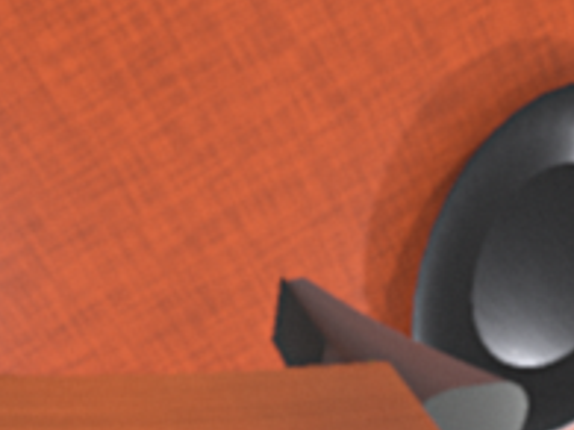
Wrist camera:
From where the picture was taken, point (x=475, y=363) is about 39.0 centimeters away.
Seen from the camera, the plate at pixel (x=560, y=251) lies at a depth of 39.3 centimeters.
From the lens, point (x=66, y=331) is about 32.0 centimeters away.
Of point (x=566, y=169) and point (x=10, y=234), the lower depth value goes to point (x=10, y=234).
In camera coordinates, point (x=437, y=195) has a depth of 36.0 centimeters.
The z-distance from the camera to point (x=434, y=195) is 35.9 centimeters.
From the lens, point (x=292, y=263) is about 34.5 centimeters away.
